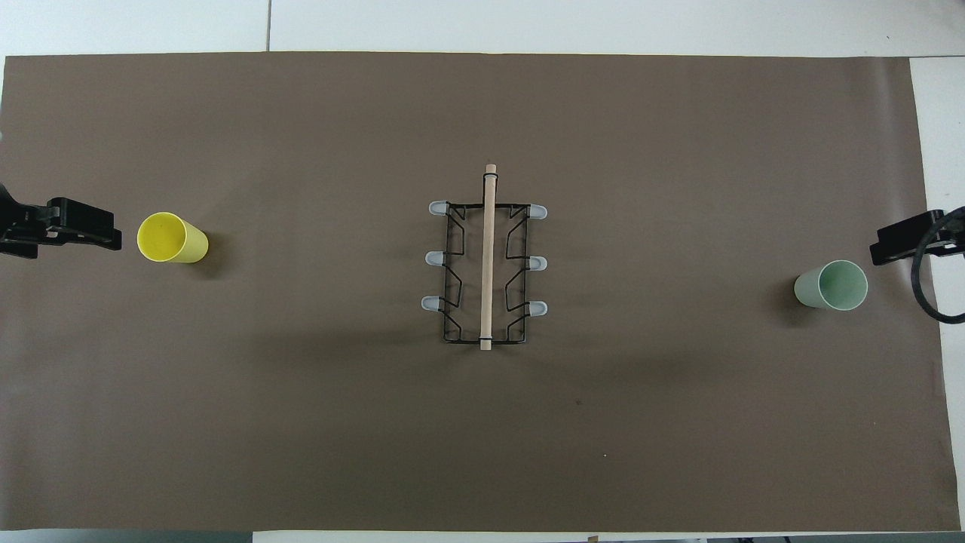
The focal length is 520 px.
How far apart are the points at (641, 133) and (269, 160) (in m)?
0.637
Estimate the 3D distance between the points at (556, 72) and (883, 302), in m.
0.662
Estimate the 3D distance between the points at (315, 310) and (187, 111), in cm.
41.2
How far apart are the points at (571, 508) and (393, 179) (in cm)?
60.8
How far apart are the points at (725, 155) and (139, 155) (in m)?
0.999
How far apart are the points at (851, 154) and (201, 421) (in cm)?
116.3
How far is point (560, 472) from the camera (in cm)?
81.8
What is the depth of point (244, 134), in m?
0.882
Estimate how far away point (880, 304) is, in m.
0.848
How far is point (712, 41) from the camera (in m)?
0.909
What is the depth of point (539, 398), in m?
0.838
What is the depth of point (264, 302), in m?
0.848
